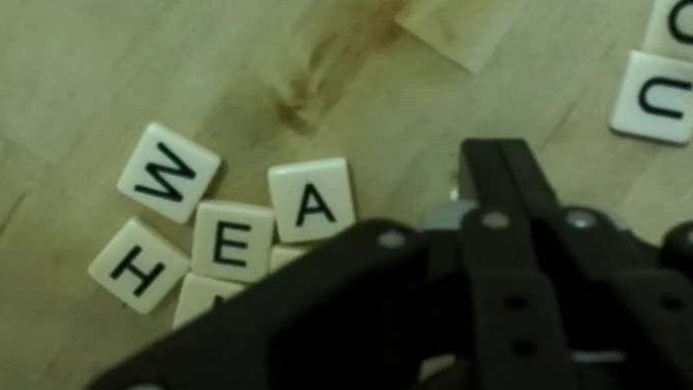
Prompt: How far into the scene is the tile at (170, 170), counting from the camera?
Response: Approximately 17.4 cm.

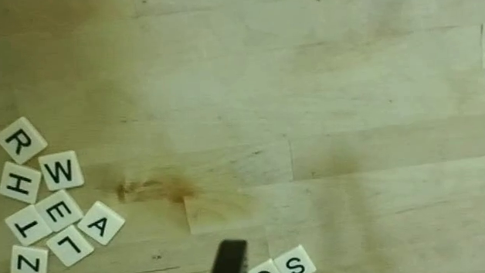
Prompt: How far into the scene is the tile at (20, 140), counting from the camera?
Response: Approximately 28.9 cm.

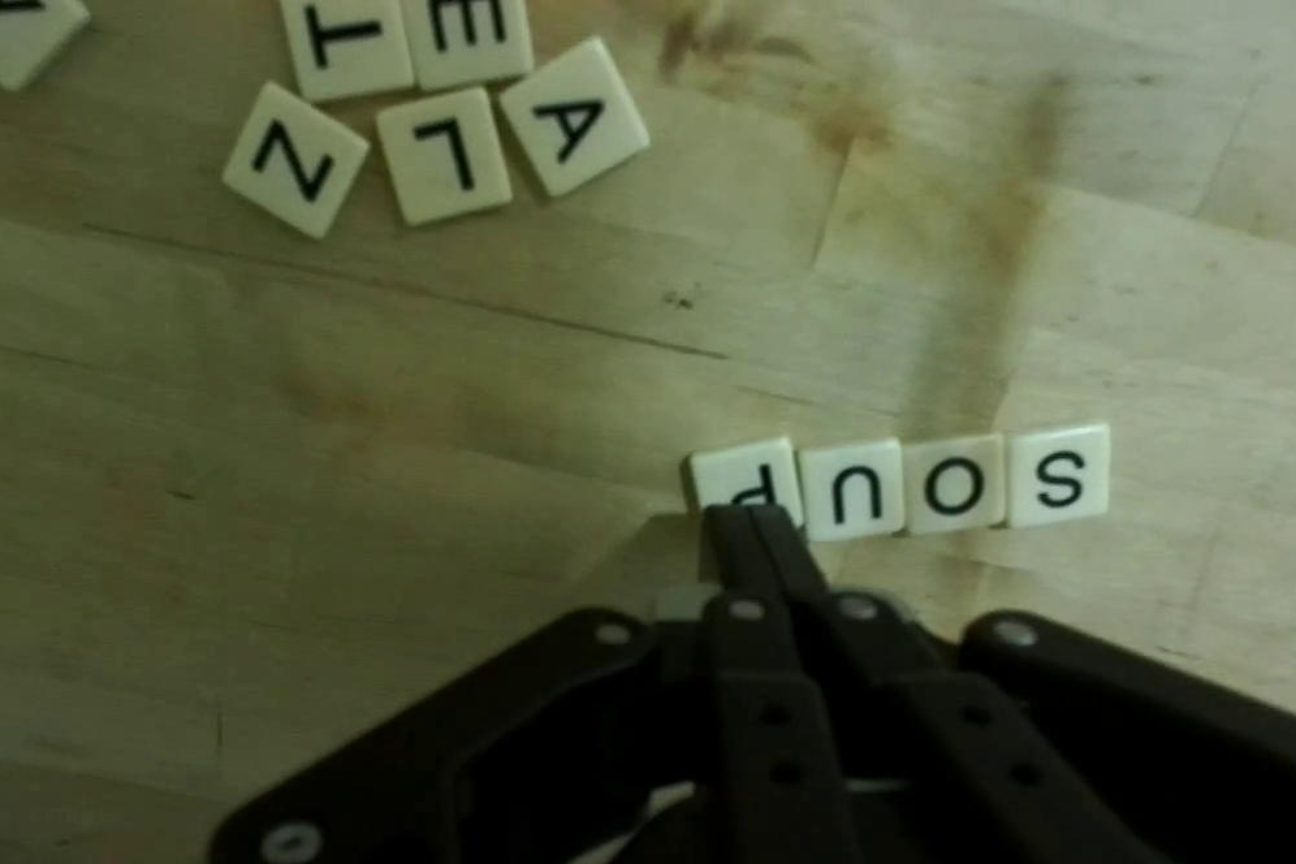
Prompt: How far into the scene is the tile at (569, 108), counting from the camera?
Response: Approximately 15.3 cm.

